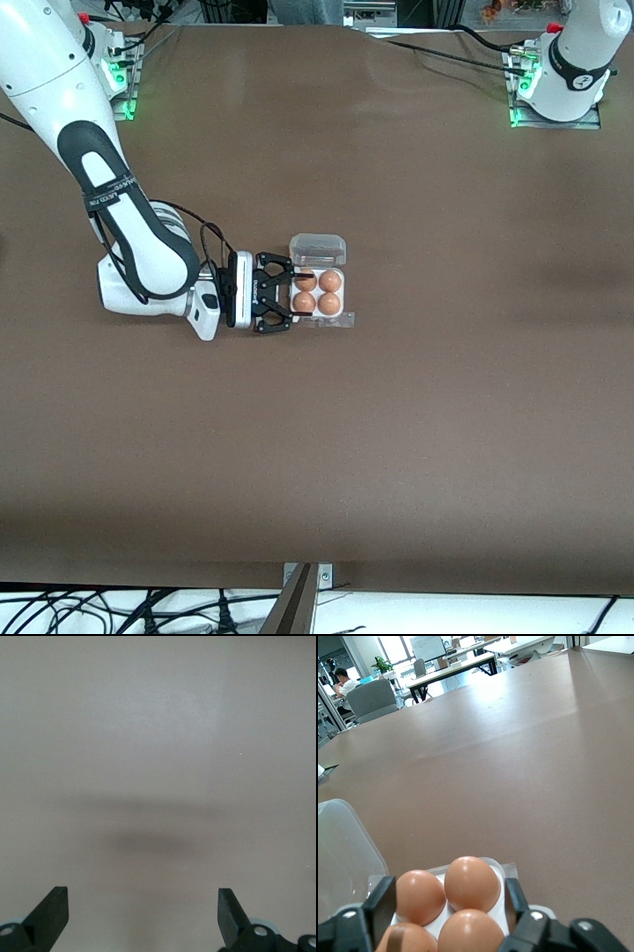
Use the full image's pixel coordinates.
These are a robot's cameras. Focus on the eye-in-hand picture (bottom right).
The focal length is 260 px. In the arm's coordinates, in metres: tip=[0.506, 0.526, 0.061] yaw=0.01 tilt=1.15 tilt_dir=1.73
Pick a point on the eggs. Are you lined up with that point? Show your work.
Eggs: pixel (473, 883)
Going straight down, the gripper lands at: (464, 910)
Offset right in the picture ≈ 0.010 m
Offset up in the picture ≈ 0.013 m
Picture right, in the arm's axes = (cos(yaw), sin(yaw)) = (cos(0.01), sin(0.01)) = (1.000, 0.010)
Picture up, in the arm's axes = (-sin(yaw), cos(yaw)) = (-0.010, 1.000)
Move = offset right * picture right + offset up * picture up = 0.010 * (1.000, 0.010) + 0.013 * (-0.010, 1.000) = (0.010, 0.013) m
Target = tip + move = (0.506, 0.526) + (0.010, 0.013) = (0.516, 0.539) m
Length of the move = sqrt(0.010^2 + 0.013^2) = 0.016 m
Lined up (within 0.02 m)? 0.016 < 0.02, so yes
